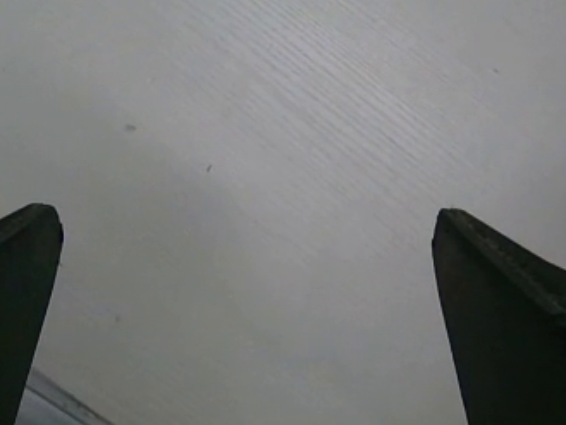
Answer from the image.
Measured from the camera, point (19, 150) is 36 centimeters away.
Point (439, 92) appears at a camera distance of 39 centimeters.
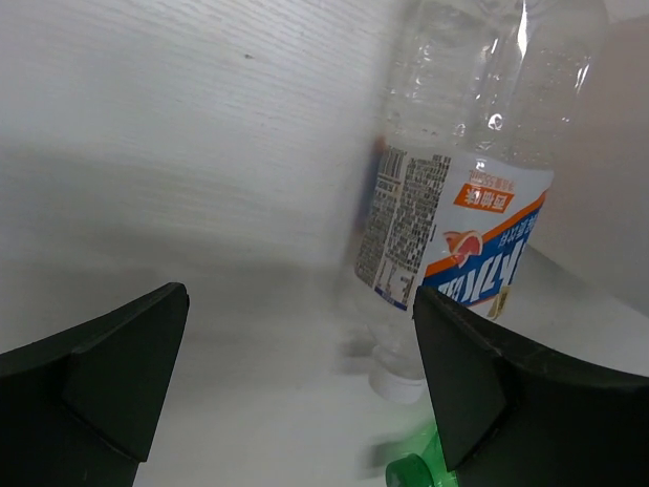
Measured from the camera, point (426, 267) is 17 centimeters away.
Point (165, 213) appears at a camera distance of 18 centimeters.
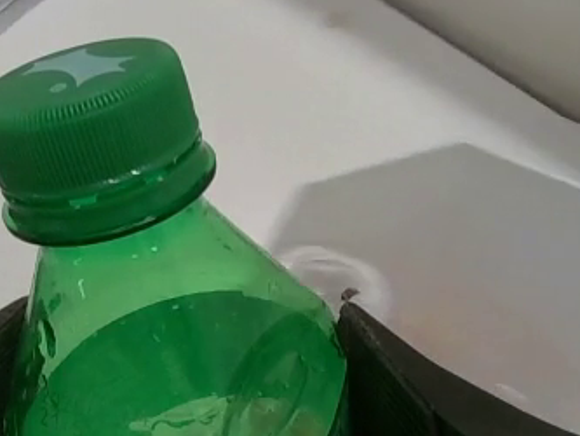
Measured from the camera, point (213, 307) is 10 centimeters away.
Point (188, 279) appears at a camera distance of 10 centimeters.
